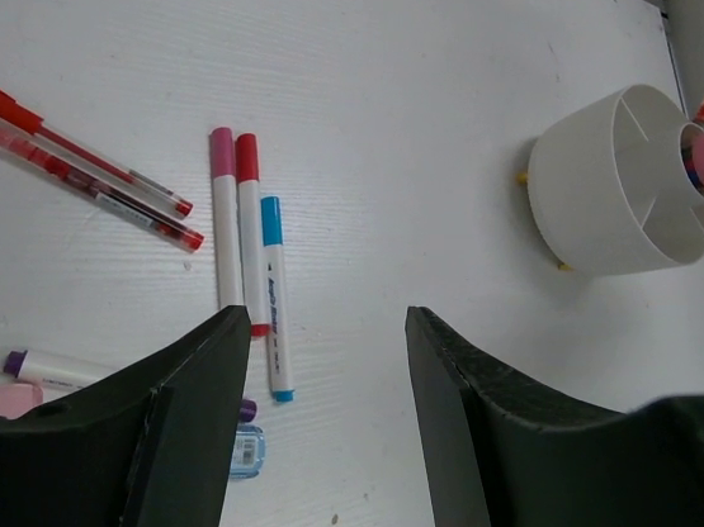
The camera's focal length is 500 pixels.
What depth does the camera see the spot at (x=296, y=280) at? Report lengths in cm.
30.9 cm
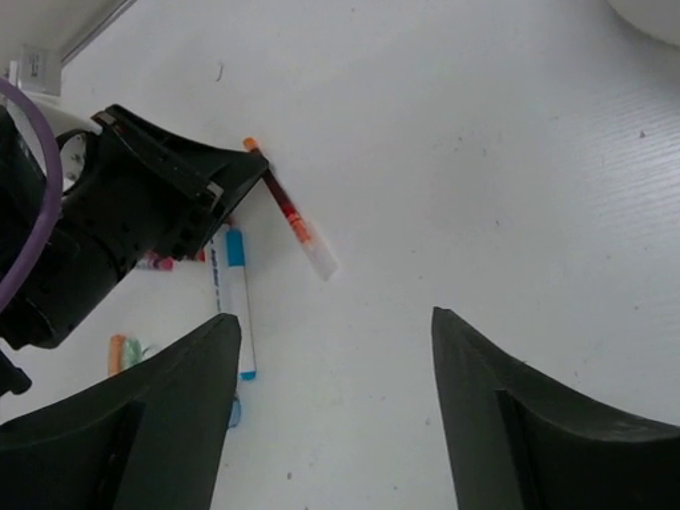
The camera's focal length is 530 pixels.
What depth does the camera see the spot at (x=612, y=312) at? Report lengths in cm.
26.8 cm
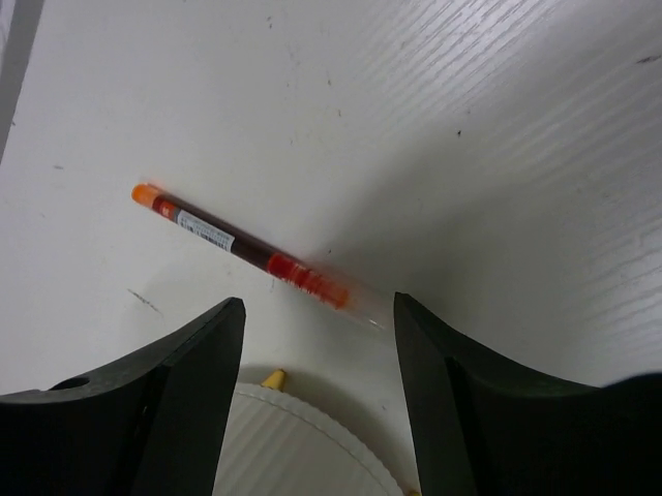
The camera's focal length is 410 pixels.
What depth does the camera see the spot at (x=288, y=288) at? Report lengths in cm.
18.3 cm
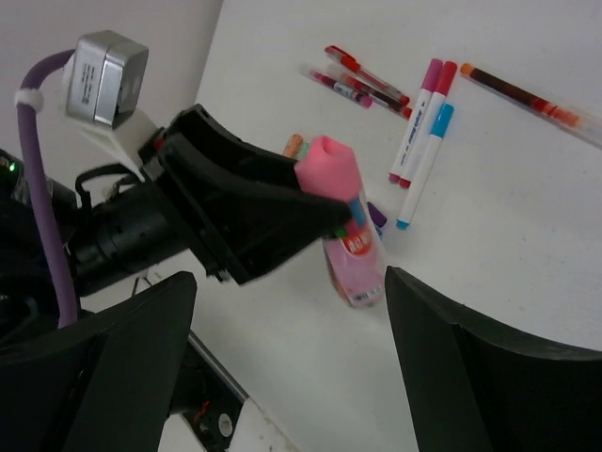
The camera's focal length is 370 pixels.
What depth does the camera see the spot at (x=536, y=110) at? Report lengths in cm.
29.0 cm
